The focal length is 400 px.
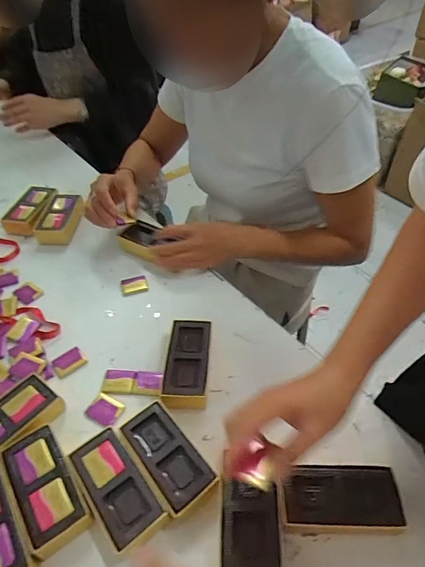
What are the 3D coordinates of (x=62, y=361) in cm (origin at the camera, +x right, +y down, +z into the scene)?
(-20.0, 10.4, 52.9)

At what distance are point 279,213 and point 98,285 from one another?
32.8 cm

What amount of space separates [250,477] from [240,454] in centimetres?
1.9

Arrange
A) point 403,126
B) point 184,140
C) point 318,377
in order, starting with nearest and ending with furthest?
point 318,377 → point 184,140 → point 403,126

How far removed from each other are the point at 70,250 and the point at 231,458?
0.49 meters

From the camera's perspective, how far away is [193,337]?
524mm

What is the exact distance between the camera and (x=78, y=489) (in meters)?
0.40

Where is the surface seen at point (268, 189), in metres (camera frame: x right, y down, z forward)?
(0.090, -0.152, 0.643)

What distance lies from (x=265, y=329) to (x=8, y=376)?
0.35 m

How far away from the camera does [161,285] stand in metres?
0.63

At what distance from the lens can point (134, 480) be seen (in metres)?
0.40

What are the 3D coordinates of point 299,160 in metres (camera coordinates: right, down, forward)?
(0.132, -0.185, 0.600)

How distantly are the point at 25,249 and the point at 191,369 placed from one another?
0.40 meters

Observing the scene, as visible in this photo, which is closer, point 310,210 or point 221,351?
point 221,351

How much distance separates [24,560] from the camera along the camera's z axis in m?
0.36

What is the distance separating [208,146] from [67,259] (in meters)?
0.30

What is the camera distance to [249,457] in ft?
1.08

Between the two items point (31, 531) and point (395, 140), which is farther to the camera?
point (395, 140)

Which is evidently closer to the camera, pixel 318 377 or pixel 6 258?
pixel 318 377

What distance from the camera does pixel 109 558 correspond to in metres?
0.38

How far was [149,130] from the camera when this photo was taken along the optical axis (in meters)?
0.81

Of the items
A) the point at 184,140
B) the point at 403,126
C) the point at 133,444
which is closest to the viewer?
the point at 133,444

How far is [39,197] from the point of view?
785mm
